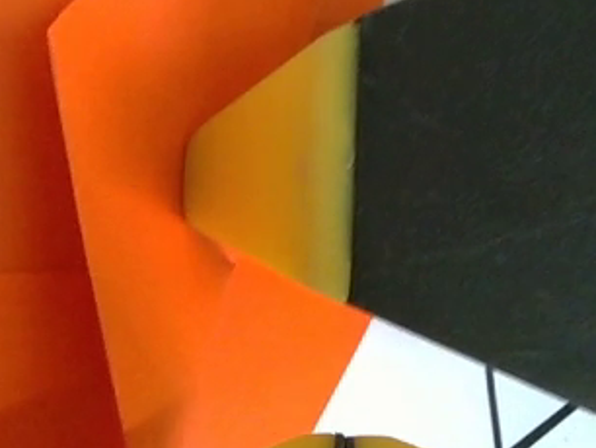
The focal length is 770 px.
Q1. What depth would a depth sensor at the camera report for the point at <281, 160> (inches)? Number only.
A1. 4.0

Q2. Please tell me whether the point at <312, 215> or the point at <186, 441> is farther from the camera.
A2. point at <186, 441>

Q3. From this vantage point, how far off is the point at <191, 76> (inches)? Number only.
A3. 5.1

Q4. From this vantage point, how far off is the point at <273, 421> (inches)? Number only.
A4. 5.7

